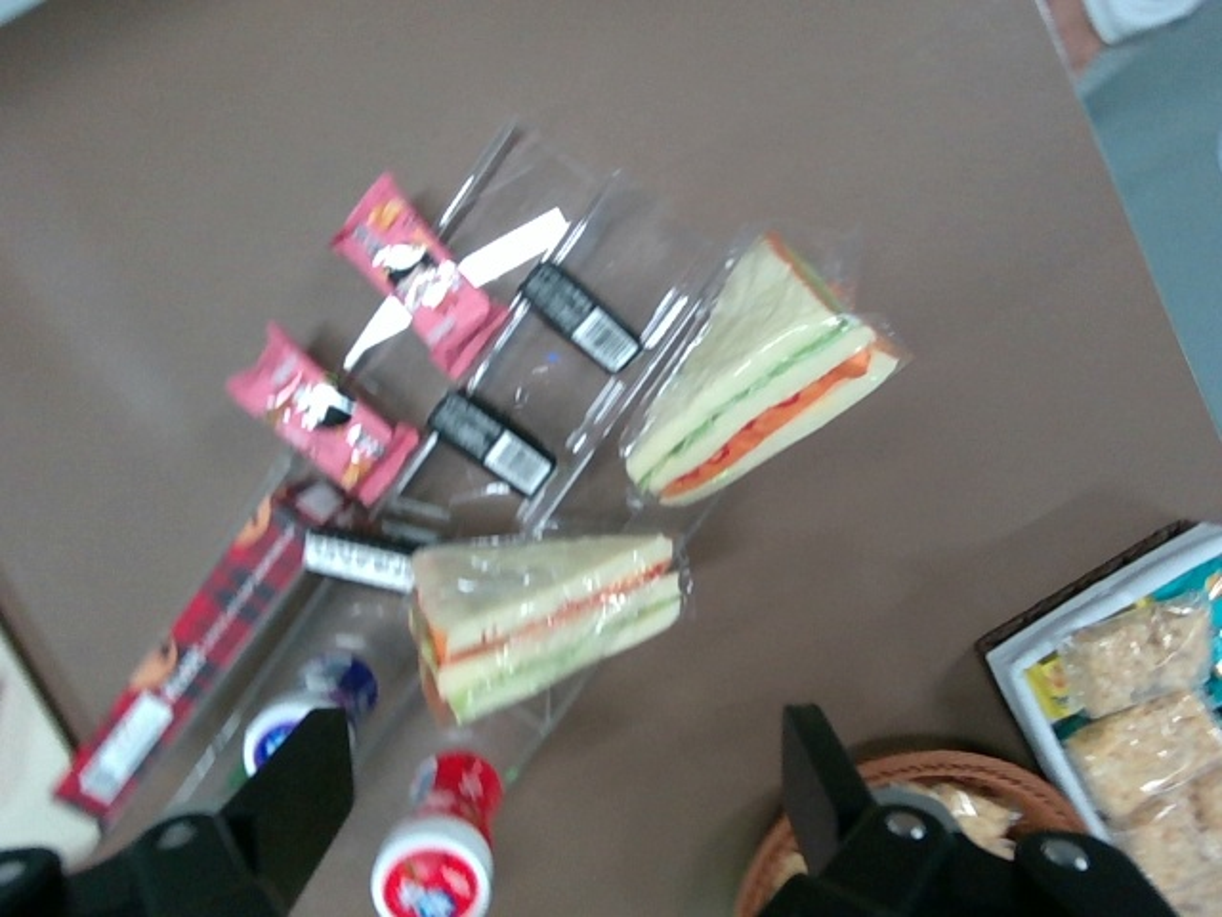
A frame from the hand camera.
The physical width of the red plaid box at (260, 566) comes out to four centimetres.
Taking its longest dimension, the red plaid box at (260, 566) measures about twenty-four centimetres.
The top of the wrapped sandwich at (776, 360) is twenty-six centimetres above the tabletop.
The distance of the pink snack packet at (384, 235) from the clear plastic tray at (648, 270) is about nineteen centimetres.
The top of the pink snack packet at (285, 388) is seven centimetres above the tabletop.
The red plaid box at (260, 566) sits forty-four centimetres from the camera.
